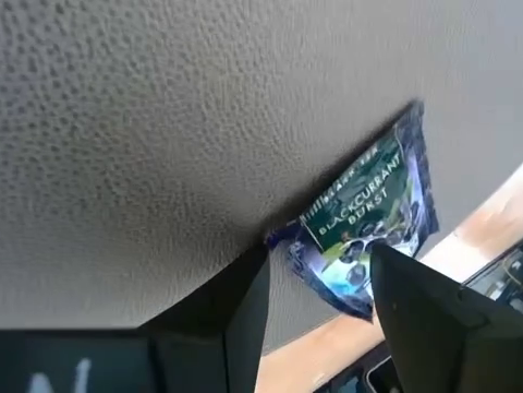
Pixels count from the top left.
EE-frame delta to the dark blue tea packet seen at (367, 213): 0.016 m right, 0.011 m up, 0.013 m forward.
